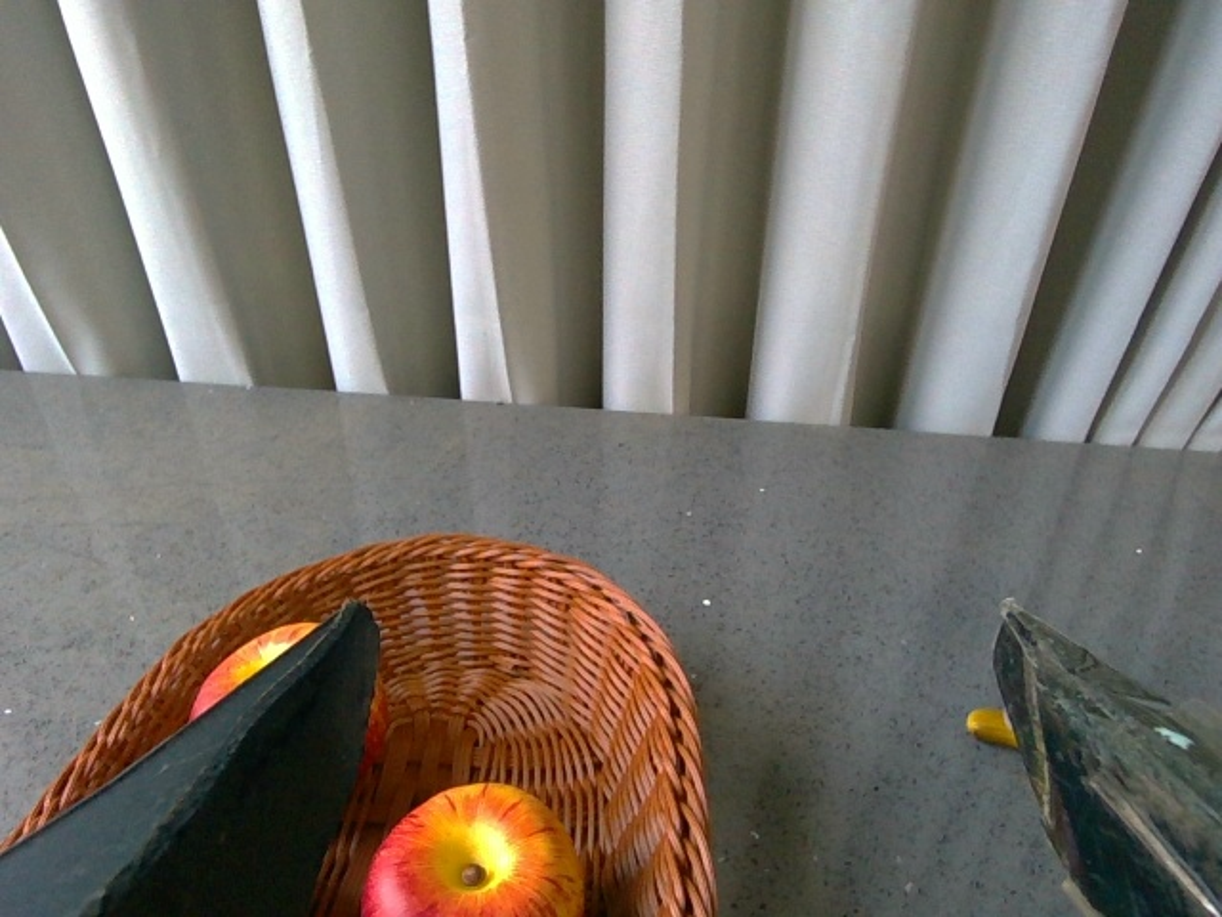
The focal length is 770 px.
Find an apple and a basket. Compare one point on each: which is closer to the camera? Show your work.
Apple: pixel (478, 851), depth ≈ 24.8 cm
Basket: pixel (527, 677), depth ≈ 39.4 cm
Depths: 24.8 < 39.4
Closer: apple
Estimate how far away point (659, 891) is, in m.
0.254
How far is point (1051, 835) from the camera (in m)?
0.088
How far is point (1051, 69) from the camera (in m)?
0.497
